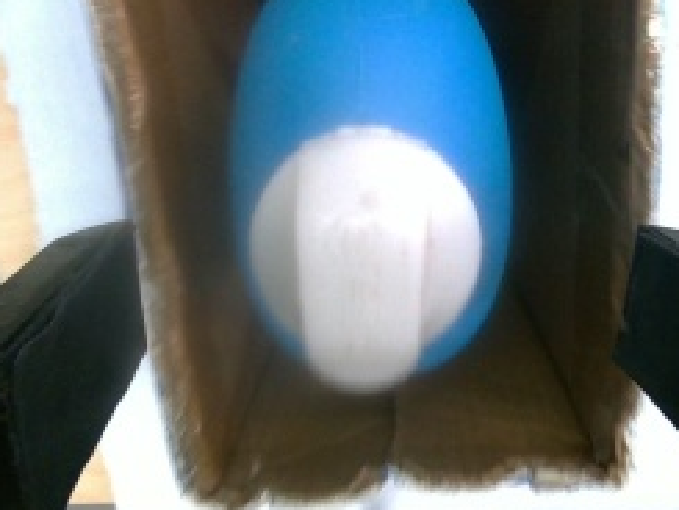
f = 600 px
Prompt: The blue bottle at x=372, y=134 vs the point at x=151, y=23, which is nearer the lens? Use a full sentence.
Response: Between the point at x=151, y=23 and the blue bottle at x=372, y=134, the nearer to the camera turns out to be the blue bottle at x=372, y=134.

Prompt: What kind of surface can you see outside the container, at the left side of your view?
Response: A white and light-brown surface

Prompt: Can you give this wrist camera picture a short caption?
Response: A blue bottle with a white cap sits inside an open cardboard box between two black gripper fingers.

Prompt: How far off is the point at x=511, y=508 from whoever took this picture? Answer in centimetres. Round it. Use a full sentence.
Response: From the viewpoint of this photo, the point at x=511, y=508 is 32cm away.

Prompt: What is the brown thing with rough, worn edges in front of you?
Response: It is an open cardboard box.

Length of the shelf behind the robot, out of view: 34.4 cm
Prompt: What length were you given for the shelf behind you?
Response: 34.4 cm

